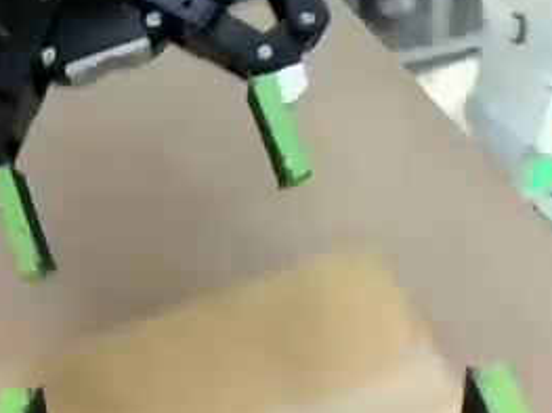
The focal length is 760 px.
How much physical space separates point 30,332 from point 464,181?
1.194 feet

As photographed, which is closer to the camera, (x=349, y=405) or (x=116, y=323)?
(x=349, y=405)

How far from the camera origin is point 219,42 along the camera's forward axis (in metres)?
0.244

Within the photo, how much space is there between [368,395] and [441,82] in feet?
1.983

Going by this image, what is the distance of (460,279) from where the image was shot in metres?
0.547

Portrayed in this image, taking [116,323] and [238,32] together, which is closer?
[238,32]

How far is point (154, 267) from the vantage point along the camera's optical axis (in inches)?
22.85

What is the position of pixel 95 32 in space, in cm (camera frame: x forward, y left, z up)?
(24.3, 5.9, 5.7)

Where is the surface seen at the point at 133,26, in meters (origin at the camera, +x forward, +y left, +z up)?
(0.244, 0.047, 0.060)

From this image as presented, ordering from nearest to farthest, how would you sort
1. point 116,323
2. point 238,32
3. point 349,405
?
point 238,32
point 349,405
point 116,323

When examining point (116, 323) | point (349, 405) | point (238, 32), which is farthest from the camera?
point (116, 323)

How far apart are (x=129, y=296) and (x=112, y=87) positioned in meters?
0.268

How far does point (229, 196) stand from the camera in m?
0.627

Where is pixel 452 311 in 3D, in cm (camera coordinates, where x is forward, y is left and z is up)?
(52.9, -12.5, -7.5)

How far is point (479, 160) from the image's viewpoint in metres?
0.634

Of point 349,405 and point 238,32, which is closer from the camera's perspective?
point 238,32

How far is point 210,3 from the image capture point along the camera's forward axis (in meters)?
0.241

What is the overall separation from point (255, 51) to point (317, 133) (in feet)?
1.404

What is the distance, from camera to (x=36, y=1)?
23.6 cm

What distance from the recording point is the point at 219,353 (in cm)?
39.9

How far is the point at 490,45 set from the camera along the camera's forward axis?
0.769m

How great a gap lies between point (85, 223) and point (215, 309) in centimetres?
23.7

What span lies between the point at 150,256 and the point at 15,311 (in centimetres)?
11.3
